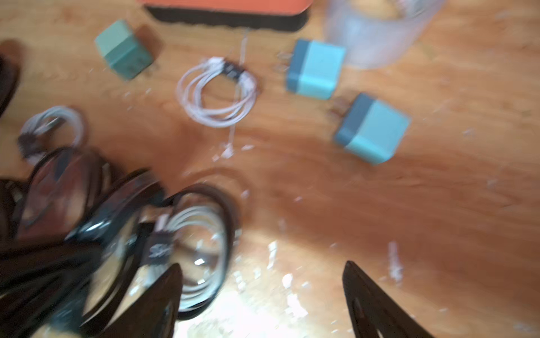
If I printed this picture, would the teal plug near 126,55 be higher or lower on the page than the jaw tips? higher
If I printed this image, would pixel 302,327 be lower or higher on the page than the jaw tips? lower
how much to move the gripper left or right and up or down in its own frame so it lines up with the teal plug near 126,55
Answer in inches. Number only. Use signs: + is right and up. -6.0, 3.8
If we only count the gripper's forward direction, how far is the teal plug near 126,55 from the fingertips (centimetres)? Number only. 16.9
